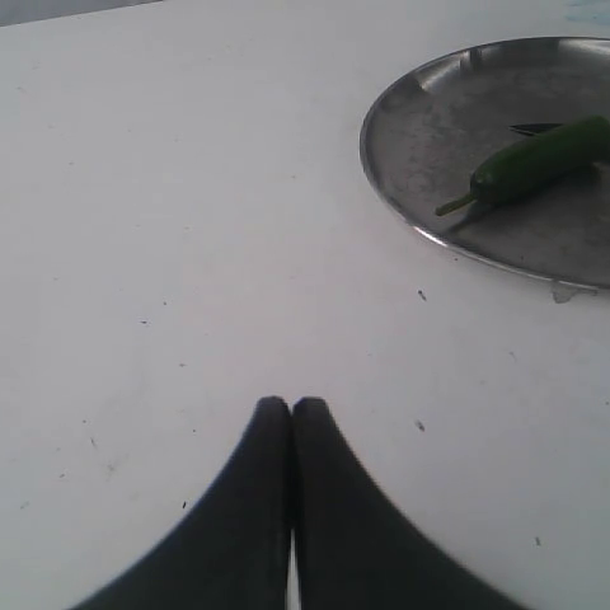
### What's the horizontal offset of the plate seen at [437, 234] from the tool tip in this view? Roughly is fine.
Should be 8 cm right.

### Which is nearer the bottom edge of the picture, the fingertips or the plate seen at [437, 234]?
The fingertips are closer to the bottom edge than the plate seen at [437, 234].

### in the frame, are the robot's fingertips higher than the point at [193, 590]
Yes.

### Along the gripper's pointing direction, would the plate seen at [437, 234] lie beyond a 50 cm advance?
no

